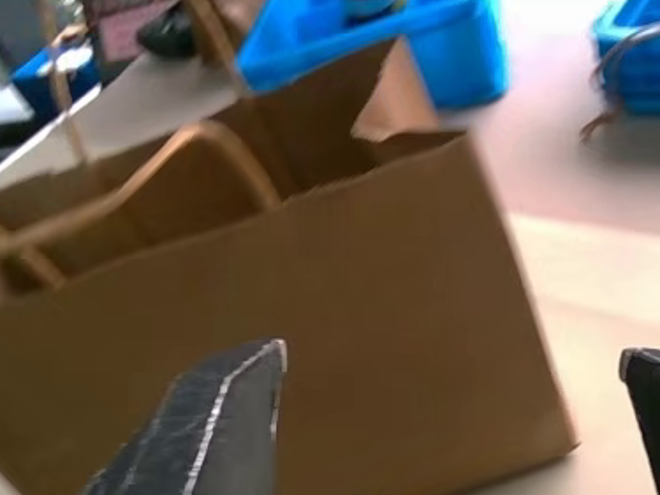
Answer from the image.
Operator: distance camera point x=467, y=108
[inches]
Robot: Approximately 19.0in.
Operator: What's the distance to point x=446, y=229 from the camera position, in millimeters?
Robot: Approximately 204mm.
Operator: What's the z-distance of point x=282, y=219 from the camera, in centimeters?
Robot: Approximately 20.3cm.
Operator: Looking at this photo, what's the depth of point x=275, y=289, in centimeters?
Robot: Approximately 21.4cm.
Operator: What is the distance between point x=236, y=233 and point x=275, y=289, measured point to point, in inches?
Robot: Approximately 0.8in.
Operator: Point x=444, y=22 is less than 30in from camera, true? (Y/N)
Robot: Y.
